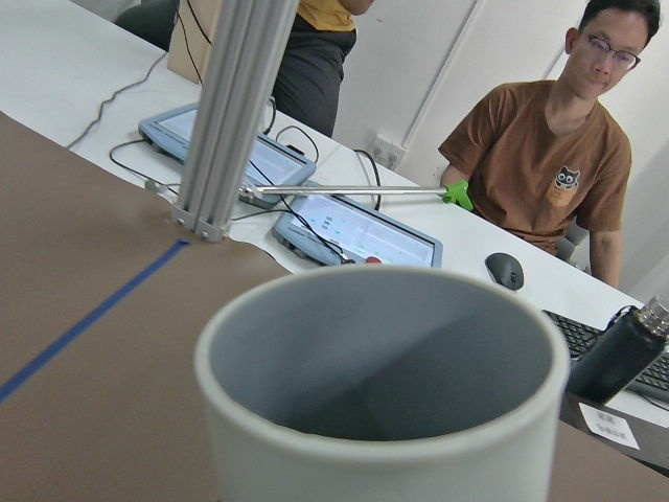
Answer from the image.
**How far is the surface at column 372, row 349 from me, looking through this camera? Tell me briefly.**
Depth: 6.0 inches.

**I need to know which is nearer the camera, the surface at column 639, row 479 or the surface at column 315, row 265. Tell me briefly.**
It looks like the surface at column 639, row 479 is nearer.

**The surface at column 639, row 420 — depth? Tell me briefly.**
About 27.7 inches from the camera.

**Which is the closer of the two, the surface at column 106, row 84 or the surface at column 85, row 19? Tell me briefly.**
The surface at column 106, row 84.

